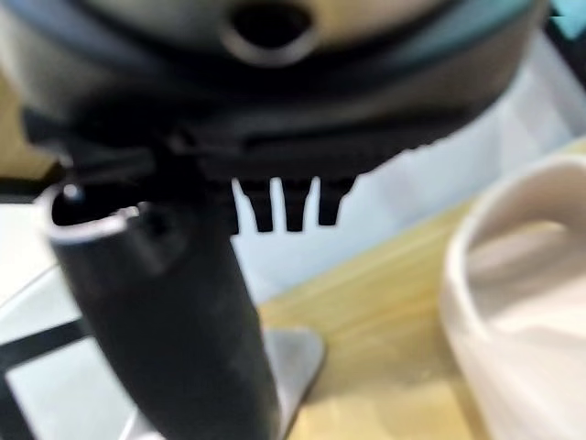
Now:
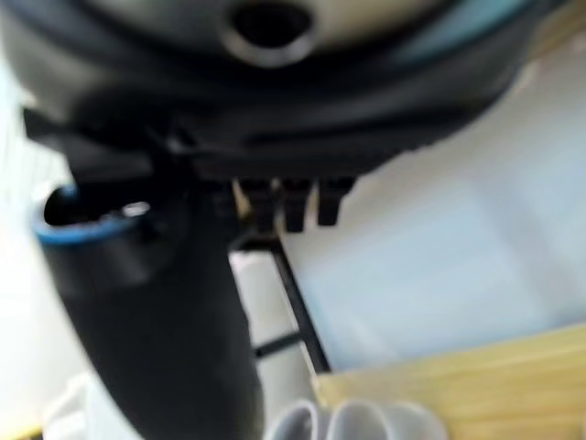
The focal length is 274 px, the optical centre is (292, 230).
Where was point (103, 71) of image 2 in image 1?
on the gripper
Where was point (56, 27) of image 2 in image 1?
on the gripper
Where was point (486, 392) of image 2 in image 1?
[345, 310]
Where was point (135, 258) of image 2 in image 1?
on the gripper
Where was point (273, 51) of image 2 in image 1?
moved
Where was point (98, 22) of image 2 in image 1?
on the gripper
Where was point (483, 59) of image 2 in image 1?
on the gripper
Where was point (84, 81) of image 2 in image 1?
on the gripper
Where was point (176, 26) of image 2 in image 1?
on the gripper
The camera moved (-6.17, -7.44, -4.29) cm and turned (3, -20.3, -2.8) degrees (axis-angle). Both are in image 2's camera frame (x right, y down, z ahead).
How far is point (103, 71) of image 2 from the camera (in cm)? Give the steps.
Same point in image 1: it moves with the camera, so can't triangulate
Estimated depth ~ 4.5 cm
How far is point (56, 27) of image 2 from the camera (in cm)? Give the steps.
Same point in image 1: it moves with the camera, so can't triangulate
Estimated depth ~ 4.0 cm
